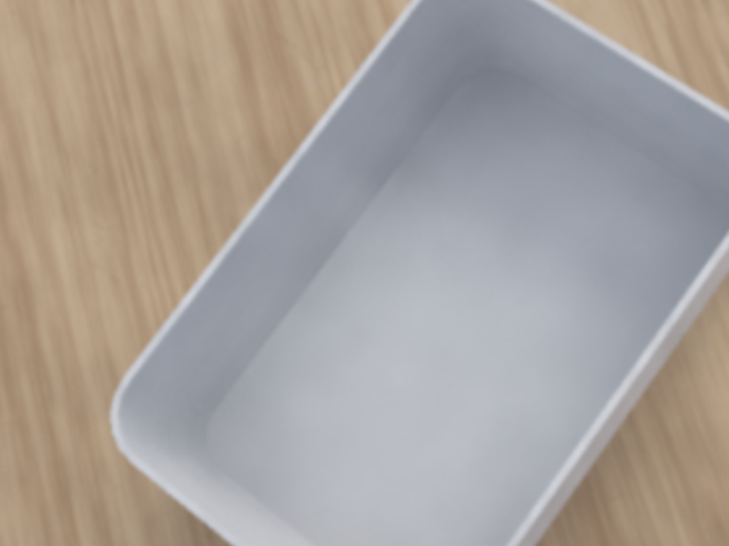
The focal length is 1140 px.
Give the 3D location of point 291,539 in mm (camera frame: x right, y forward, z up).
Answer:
(-27, 425, -98)

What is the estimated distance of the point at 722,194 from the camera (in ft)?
1.406

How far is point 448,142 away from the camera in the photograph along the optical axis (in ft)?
1.546

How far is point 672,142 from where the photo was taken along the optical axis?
1.366ft

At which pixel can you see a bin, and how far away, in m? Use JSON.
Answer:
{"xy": [442, 312], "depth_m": 0.455}

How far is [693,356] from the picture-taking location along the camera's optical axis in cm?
43.3

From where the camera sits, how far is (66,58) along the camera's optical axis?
1.709 ft

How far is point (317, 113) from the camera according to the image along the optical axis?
0.490 meters

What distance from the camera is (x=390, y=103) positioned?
1.402ft

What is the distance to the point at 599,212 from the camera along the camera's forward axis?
451 millimetres
